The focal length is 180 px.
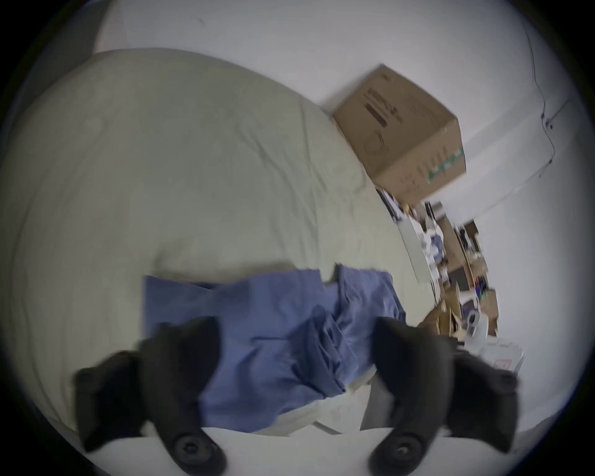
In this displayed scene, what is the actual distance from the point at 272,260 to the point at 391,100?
0.95 metres

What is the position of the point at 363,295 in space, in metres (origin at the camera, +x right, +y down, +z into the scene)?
(0.115, 0.100, 0.286)

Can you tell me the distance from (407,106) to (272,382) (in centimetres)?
100.8

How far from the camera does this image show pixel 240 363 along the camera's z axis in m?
0.14

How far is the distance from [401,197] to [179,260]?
102.9 cm

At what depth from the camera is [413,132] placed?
545mm

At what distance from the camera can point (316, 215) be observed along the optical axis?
330 mm

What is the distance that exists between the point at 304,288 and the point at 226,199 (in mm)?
157

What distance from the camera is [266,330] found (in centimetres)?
17.0

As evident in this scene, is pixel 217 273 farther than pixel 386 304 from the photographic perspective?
No

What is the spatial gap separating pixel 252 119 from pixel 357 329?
0.49 m

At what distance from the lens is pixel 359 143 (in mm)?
773

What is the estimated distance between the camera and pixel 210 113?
275mm

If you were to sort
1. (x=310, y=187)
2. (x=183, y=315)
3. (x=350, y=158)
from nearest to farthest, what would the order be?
(x=183, y=315)
(x=310, y=187)
(x=350, y=158)

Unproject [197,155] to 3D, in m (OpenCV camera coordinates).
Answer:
(-0.152, -0.127, 0.220)

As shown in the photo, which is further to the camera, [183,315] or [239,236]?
[239,236]

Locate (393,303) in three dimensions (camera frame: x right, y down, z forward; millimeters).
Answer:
(194, 132, 311)

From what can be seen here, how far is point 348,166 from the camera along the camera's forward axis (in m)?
0.59

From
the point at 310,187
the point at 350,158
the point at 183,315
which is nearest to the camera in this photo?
the point at 183,315

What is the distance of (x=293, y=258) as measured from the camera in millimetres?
252

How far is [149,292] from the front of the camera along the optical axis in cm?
11.6

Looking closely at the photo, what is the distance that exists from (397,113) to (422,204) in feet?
3.12

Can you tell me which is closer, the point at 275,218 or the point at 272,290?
the point at 272,290
